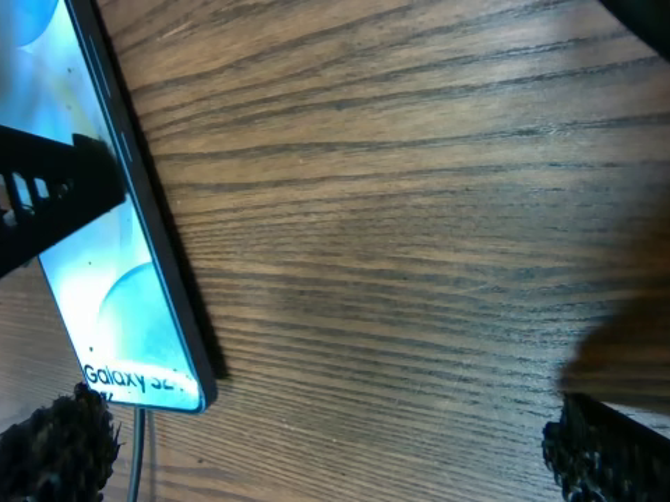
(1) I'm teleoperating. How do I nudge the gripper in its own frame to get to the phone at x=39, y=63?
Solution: Move the gripper 3.9 inches left, 2.6 inches up and 3.5 inches forward.
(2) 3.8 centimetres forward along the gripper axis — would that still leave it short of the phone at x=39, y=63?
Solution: yes
